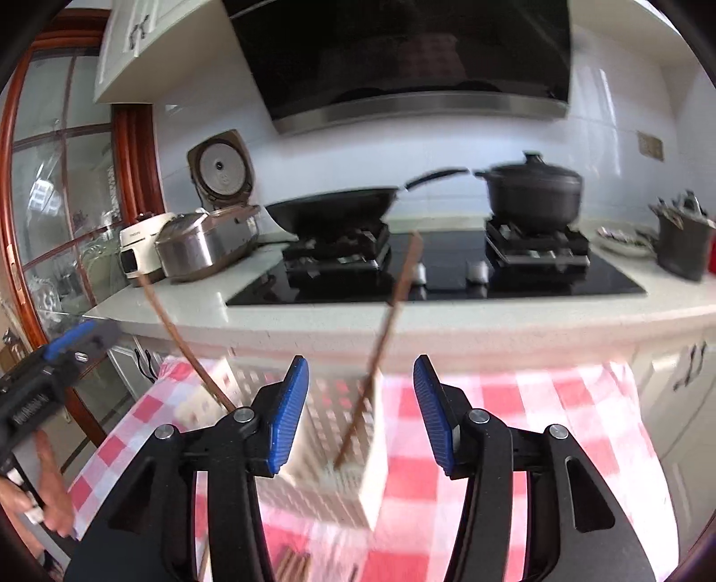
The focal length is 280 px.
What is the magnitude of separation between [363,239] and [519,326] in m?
0.36

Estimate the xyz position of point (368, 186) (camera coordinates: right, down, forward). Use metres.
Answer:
(0.028, -0.356, 0.842)

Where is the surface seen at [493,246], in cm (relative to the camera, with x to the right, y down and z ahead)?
(30.5, -11.5, 57.0)

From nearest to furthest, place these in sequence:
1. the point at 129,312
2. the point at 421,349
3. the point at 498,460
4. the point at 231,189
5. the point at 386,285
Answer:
the point at 498,460 < the point at 421,349 < the point at 386,285 < the point at 129,312 < the point at 231,189

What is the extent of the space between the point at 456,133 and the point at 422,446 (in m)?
0.83

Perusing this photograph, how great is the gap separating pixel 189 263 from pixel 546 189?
2.811 feet

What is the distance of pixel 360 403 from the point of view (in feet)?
0.67

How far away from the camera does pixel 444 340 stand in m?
0.33

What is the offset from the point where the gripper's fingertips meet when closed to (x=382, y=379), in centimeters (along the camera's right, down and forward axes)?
(3.3, 8.5, 26.3)

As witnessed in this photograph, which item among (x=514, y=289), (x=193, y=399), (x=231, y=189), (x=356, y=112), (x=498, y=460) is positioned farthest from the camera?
(x=231, y=189)

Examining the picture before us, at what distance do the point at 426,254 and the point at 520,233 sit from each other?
0.21 m

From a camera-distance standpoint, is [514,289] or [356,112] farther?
[356,112]

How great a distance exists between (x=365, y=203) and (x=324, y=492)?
471 mm

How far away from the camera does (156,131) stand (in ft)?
2.88

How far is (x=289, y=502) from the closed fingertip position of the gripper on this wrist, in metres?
0.17

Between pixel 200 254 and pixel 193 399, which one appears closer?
pixel 193 399

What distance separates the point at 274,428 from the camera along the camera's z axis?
0.07m

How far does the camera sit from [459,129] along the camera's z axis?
69.7 centimetres

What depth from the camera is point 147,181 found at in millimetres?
936

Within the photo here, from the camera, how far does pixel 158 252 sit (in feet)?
2.12

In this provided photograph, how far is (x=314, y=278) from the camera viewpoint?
1.791 feet

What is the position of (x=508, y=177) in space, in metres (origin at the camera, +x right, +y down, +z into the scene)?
(0.285, -0.227, 0.440)

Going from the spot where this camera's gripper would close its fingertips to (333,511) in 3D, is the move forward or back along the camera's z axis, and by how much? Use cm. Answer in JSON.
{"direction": "forward", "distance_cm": 4.6}

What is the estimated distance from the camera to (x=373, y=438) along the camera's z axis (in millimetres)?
181

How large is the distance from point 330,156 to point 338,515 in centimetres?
91.3

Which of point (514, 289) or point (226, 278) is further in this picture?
point (226, 278)

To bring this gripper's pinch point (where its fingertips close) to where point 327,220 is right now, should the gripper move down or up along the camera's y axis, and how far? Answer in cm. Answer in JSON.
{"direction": "up", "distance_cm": 18.4}
